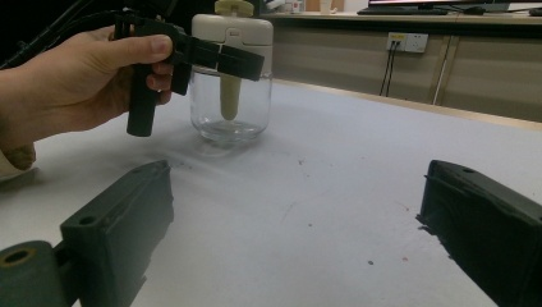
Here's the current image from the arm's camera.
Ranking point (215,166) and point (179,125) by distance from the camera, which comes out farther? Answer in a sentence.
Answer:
Between point (179,125) and point (215,166), the one that lies farther from the camera is point (179,125).
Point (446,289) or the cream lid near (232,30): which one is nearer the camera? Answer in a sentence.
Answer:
Of point (446,289) and the cream lid near (232,30), the lower depth value goes to point (446,289).
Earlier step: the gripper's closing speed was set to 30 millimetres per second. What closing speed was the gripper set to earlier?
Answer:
30 millimetres per second
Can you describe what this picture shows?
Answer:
A hand holds a black gripper-like device beside a clear container with a cream top on a white table, with two dark gripper jaws in the foreground.
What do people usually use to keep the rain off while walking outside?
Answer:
An umbrella
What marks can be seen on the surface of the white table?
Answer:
Small dark specks
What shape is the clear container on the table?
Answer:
Roughly cylindrical
